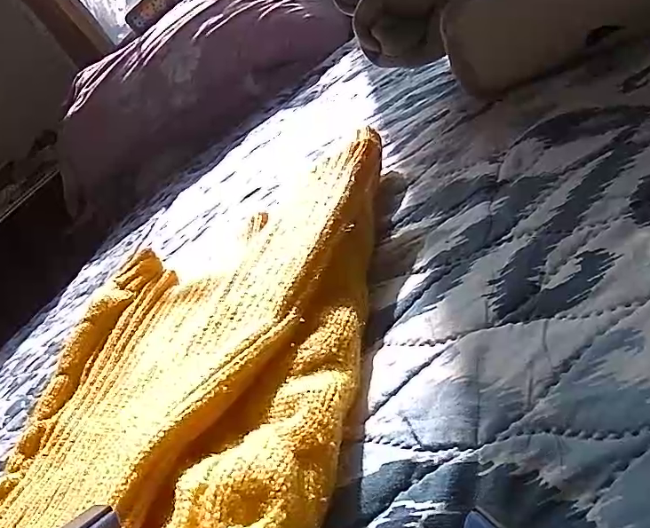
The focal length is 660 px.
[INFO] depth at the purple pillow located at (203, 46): 49.6 inches
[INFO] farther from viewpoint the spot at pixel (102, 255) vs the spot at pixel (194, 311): The spot at pixel (102, 255)
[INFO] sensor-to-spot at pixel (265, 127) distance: 38.4 inches
